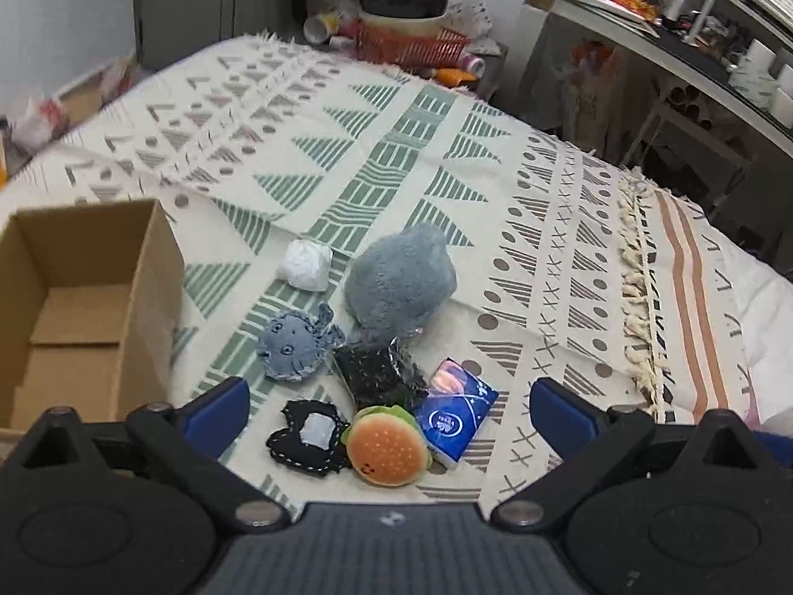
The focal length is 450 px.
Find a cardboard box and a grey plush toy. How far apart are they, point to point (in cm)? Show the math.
Cardboard box: at (72, 311), depth ≈ 33.7 cm
Grey plush toy: at (404, 276), depth ≈ 32.3 cm
Difference across the image ≈ 30.4 cm
Depth difference = 33.7 - 32.3 = 1.4 cm
Straight-line distance = sqrt(difference across the image^2 + depth difference^2) = sqrt(30.4^2 + 1.4^2) = 30.4 cm
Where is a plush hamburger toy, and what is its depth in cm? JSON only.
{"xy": [384, 440], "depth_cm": 27.4}
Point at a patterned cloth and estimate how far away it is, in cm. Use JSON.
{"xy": [260, 143], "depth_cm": 53.0}
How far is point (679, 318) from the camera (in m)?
0.456
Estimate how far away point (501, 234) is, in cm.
48.7
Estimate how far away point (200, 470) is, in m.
0.069
